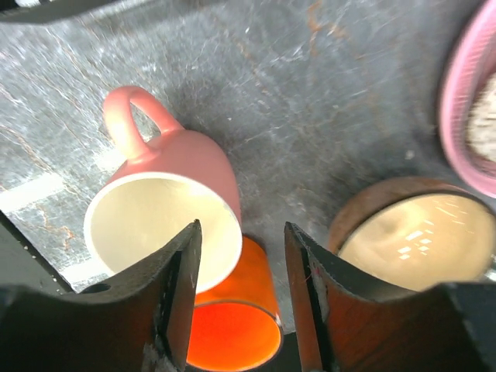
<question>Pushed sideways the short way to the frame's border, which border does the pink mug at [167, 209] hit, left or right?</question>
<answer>Left.</answer>
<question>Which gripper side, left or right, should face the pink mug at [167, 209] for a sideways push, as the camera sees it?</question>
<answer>Left.</answer>
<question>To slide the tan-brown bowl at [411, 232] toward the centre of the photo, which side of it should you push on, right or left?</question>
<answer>Right.</answer>
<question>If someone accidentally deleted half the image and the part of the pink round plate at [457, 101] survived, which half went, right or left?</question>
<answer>Left.</answer>
